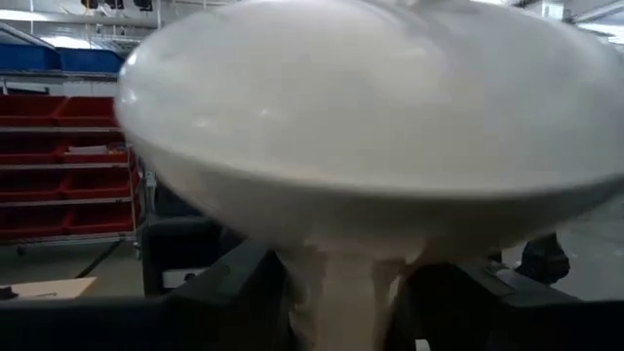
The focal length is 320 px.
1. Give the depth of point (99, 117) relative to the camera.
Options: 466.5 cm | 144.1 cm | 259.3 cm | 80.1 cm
259.3 cm
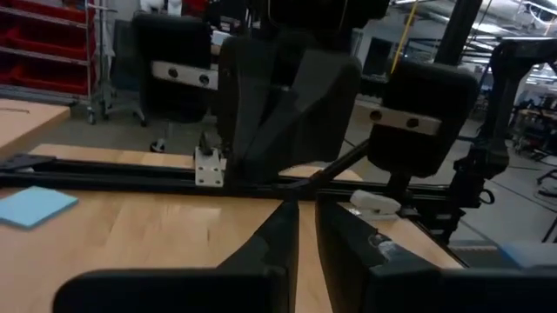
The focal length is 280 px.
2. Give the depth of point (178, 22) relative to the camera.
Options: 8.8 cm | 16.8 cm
16.8 cm
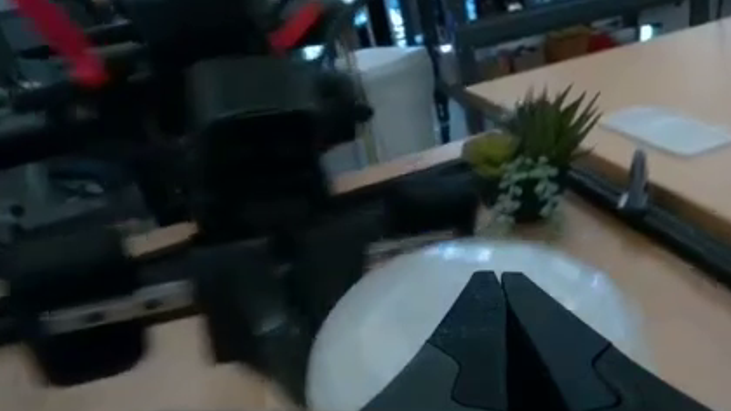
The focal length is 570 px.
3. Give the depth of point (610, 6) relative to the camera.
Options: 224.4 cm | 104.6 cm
224.4 cm
